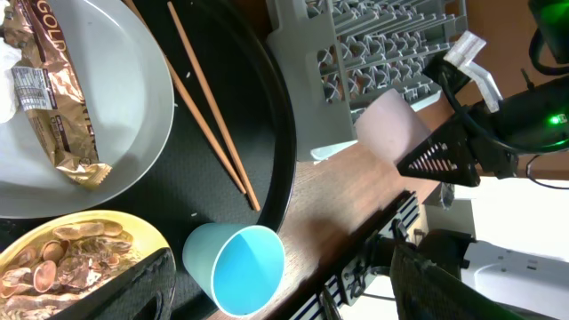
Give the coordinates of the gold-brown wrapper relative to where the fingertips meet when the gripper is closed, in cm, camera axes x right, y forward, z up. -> (-17.3, 11.5, 8.6)
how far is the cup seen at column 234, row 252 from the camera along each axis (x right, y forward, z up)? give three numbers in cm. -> (-5.5, 30.7, -9.8)
